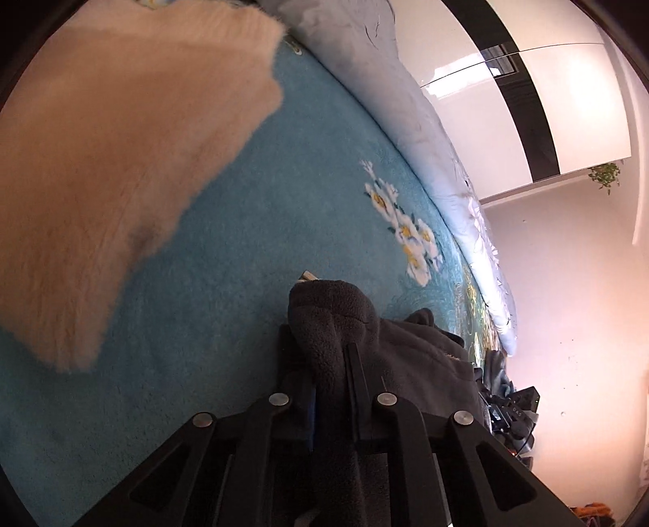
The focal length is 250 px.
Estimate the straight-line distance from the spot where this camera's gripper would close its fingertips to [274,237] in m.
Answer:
0.07

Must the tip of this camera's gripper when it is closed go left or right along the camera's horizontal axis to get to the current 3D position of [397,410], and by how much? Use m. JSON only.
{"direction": "right", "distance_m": 0.022}

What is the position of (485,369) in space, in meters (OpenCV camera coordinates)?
(0.413, 0.221, 0.527)

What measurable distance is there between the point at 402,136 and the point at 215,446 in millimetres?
446

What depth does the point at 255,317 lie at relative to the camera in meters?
0.12

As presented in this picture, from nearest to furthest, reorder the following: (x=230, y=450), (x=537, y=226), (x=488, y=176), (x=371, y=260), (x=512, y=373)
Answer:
(x=230, y=450)
(x=371, y=260)
(x=488, y=176)
(x=512, y=373)
(x=537, y=226)

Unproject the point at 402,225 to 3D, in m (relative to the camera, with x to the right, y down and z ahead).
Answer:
(0.096, -0.077, 0.298)

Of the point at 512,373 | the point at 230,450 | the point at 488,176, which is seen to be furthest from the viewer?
the point at 512,373

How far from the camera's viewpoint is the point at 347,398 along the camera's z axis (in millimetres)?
88

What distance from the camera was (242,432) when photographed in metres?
0.06

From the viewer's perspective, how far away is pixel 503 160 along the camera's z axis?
130.8 cm

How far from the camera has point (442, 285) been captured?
0.36 meters

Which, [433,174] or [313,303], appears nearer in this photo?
[313,303]

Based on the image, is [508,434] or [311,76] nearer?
[311,76]

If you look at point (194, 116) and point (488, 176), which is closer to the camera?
point (194, 116)

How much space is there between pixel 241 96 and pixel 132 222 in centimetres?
13.5

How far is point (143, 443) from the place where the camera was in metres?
0.06

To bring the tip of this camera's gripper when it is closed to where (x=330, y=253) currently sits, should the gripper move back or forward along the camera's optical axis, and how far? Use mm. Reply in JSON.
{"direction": "forward", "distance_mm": 44}

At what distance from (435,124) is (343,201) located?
832 millimetres

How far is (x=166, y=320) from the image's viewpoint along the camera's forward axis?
0.08m

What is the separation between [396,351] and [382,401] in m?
0.10

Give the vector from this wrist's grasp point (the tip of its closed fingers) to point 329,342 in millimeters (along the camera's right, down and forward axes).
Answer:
(1, -10, -27)

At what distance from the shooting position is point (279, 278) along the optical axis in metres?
0.14

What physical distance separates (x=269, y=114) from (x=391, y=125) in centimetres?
26.3

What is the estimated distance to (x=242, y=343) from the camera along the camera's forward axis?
0.11m

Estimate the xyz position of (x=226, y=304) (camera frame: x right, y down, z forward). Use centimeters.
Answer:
(-4.7, 0.9, 10.8)

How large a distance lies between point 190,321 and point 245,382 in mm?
38
